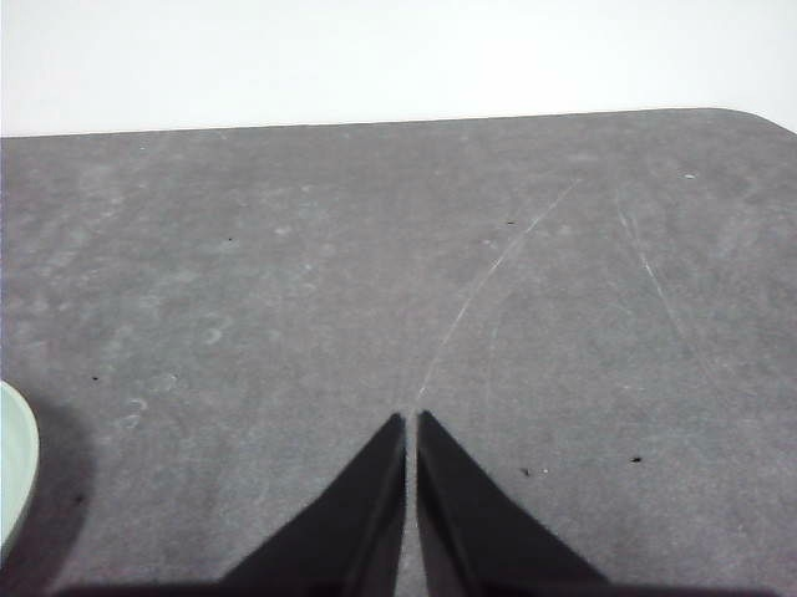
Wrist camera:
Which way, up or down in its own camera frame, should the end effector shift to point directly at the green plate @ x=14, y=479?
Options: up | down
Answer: down
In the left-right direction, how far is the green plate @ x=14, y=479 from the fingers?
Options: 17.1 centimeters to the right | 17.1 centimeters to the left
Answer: 17.1 centimeters to the left
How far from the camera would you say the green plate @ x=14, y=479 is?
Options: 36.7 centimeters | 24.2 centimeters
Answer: 24.2 centimeters
